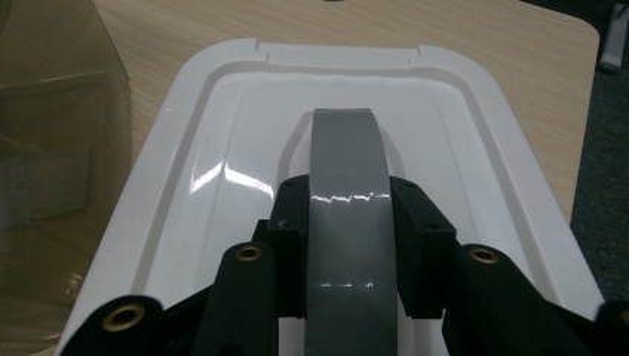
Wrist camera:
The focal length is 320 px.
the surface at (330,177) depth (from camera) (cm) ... 8.8
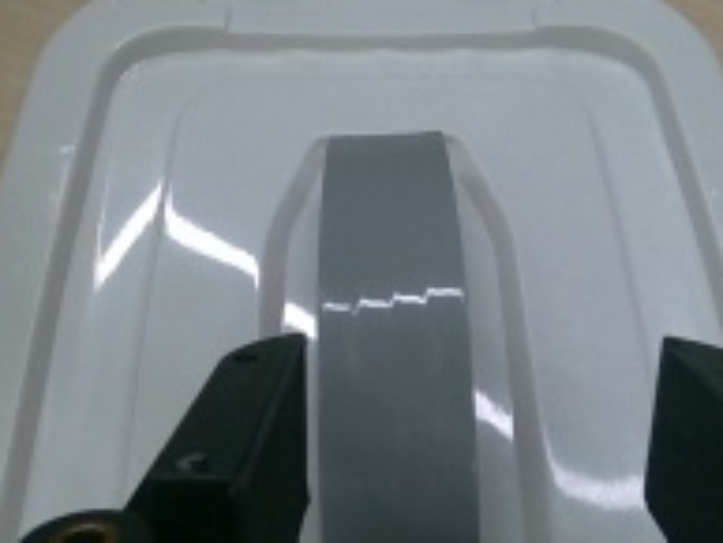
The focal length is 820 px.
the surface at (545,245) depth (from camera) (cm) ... 17.8
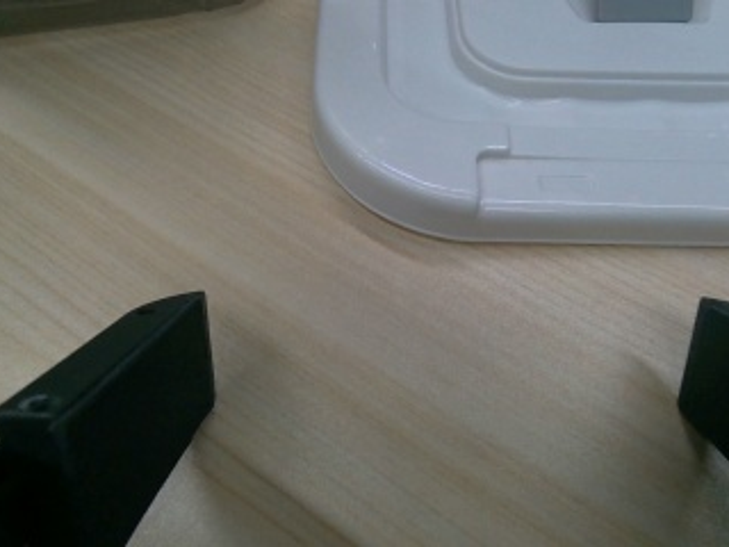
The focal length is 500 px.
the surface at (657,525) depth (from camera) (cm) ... 8.4
